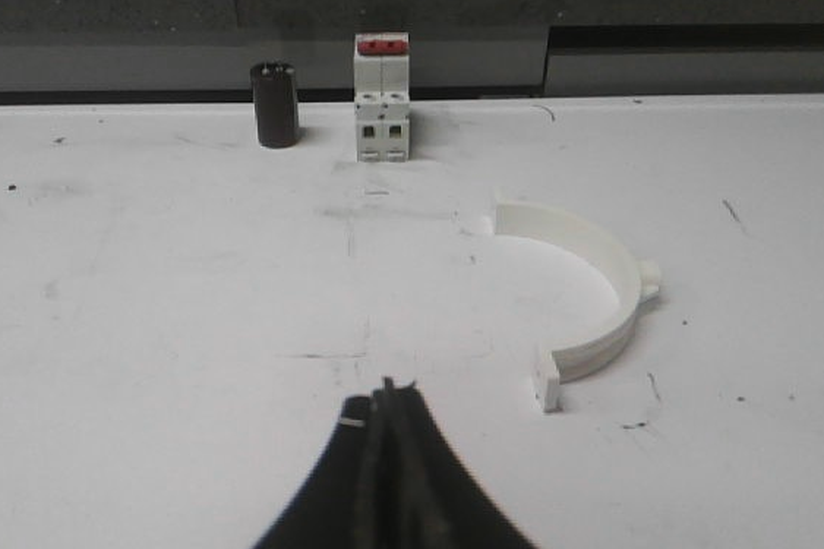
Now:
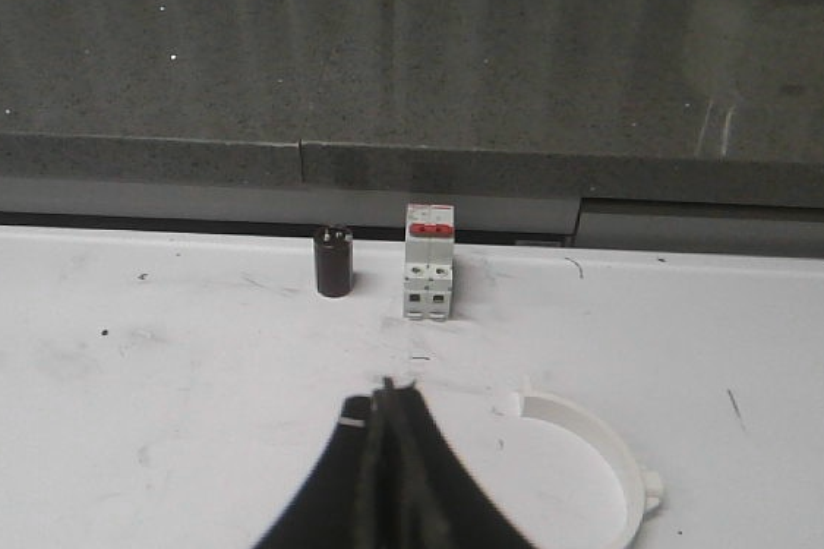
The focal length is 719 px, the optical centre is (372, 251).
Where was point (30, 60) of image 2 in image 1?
out of view
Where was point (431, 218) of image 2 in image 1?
[382, 40]
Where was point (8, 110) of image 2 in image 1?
out of view
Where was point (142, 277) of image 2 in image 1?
[59, 140]
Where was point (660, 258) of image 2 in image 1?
[637, 100]
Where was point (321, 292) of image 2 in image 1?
[263, 143]
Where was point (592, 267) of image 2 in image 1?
[564, 111]
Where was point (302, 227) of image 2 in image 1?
[241, 93]
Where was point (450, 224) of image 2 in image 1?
[404, 42]
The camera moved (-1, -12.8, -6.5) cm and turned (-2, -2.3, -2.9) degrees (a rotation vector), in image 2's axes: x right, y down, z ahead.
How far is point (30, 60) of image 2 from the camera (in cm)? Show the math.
Same point in image 1: out of view, so can't triangulate
Depth by eye ≈ 68.3 cm
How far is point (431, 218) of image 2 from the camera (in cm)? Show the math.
Same point in image 1: (382, 40)
Lens distortion: small
With the camera's turn undone = (382, 40) rotated by (2, 2.3, 2.9) degrees = (423, 14)
Shift in y = 14 - 218 = -204 px
Pixels from centre = 14 - 251 = -237 px
Depth = (focal length · move down - pixels from centre · move ahead) / shift = (719 · (-12.8) - (-237) · (-6.5)) / (-204) = (-9203.2 - 1540.5) / (-204) = -10743.7 / (-204) = 52.7 cm
